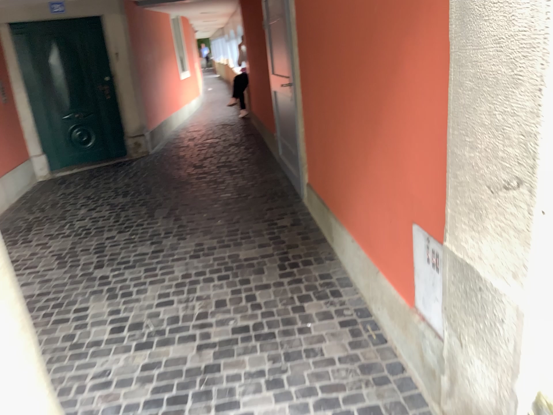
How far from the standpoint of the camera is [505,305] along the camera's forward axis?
120cm

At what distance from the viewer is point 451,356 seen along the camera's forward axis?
1530 millimetres

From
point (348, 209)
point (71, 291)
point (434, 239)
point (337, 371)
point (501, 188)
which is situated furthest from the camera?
point (71, 291)

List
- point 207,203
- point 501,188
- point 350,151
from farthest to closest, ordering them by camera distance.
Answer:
point 207,203 → point 350,151 → point 501,188

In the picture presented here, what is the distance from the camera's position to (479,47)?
3.73 feet

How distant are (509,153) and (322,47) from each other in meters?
1.78

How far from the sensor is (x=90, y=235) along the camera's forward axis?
3.95 m

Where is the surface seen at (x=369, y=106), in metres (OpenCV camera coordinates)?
(0.44, -0.45, 2.06)

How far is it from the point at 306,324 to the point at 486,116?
1.61 meters

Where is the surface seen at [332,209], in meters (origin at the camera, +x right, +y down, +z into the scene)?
(0.39, 0.01, 2.96)

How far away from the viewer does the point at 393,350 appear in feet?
7.15

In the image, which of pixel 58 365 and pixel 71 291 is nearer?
pixel 58 365

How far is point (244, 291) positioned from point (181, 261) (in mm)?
684

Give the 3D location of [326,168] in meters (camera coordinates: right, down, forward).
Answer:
(0.35, -0.25, 2.98)

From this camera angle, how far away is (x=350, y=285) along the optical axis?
2770 mm

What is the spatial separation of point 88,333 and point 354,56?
6.69 feet

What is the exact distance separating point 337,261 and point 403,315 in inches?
41.6

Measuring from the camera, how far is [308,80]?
121 inches

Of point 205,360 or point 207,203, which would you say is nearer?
point 205,360

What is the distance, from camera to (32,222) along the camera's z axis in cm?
443

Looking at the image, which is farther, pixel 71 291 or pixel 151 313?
pixel 71 291

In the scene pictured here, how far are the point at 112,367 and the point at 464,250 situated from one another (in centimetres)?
178

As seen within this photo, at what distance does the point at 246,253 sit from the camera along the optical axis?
335 cm
